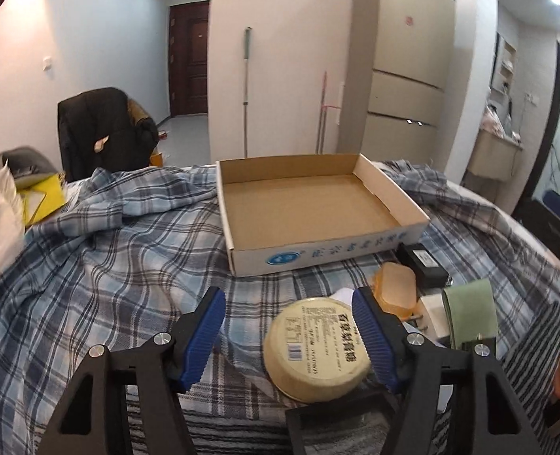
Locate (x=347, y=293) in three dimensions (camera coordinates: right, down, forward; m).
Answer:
(0.060, 0.060, 0.206)

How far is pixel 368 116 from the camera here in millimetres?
1174

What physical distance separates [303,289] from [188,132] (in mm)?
3369

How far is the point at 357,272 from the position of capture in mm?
245

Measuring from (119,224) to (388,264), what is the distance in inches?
12.31

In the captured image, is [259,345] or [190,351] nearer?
[190,351]

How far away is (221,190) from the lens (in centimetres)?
27.3

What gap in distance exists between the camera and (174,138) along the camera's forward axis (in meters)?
2.83

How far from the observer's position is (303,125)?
1647 millimetres

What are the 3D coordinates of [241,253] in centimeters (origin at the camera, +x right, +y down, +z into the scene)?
(-3.4, 2.3, 21.1)

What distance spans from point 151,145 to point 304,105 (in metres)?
1.05

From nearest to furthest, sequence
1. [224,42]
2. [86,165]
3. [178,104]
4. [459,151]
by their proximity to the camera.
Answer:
[86,165]
[224,42]
[459,151]
[178,104]

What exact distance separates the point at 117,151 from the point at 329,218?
1.33 m

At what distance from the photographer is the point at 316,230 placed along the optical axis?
0.29m

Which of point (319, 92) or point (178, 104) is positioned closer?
point (319, 92)

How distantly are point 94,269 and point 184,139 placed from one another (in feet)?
9.85

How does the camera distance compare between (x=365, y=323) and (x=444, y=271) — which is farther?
(x=444, y=271)

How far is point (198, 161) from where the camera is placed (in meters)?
2.24

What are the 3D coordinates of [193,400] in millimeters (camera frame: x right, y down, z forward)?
(-64, 125, 135)

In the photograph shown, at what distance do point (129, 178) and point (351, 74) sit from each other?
1.52m

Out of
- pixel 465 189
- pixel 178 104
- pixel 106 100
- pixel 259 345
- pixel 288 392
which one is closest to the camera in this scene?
pixel 288 392

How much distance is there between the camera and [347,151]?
151.9 centimetres

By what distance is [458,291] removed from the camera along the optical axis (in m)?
0.17
